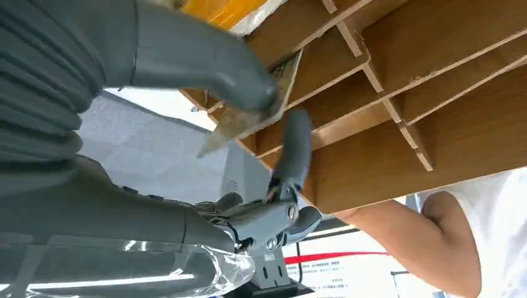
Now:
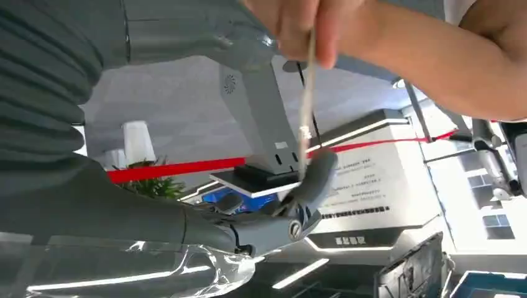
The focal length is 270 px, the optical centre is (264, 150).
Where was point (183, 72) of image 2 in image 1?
[183, 157]
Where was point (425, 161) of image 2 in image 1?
[392, 273]
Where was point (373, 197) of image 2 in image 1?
out of view
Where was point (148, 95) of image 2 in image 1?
[142, 169]
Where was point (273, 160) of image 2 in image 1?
[261, 273]
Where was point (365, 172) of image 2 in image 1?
[333, 275]
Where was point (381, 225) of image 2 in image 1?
out of view
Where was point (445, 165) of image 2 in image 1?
[411, 280]
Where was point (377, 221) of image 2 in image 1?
out of view
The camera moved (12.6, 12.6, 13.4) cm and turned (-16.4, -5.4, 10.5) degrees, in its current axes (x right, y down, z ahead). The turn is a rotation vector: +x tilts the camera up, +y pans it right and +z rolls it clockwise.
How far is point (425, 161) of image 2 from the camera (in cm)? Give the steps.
Same point in image 1: (392, 273)
Lens distortion: small
Corrected for the turn = (392, 273) rotated by (16.4, 5.4, -10.5) degrees = (427, 166)
Shift in y = 166 - 161 = 5 px, too small to triangulate
Depth ≈ 557.1 cm
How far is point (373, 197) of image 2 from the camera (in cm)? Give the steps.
Same point in image 1: out of view, so can't triangulate
Depth ≈ 522.6 cm
